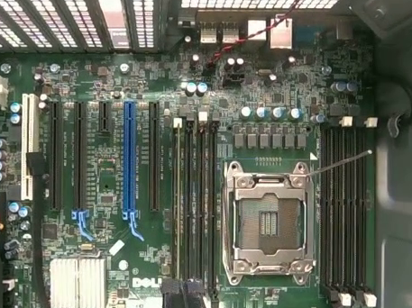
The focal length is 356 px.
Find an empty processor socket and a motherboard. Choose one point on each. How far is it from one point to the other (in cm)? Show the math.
Empty processor socket: at (267, 220), depth ≈ 29.7 cm
Motherboard: at (112, 185), depth ≈ 30.0 cm
Gap in the image plane ≈ 13.4 cm
Depth gap = 30.0 - 29.7 = 0.3 cm
Total distance = √(gap in the image plane² + depth gap²) = √(13.4² + 0.3²) = 13.4 cm
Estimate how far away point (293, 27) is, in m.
0.287
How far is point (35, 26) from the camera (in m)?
0.249
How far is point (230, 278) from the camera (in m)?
0.297
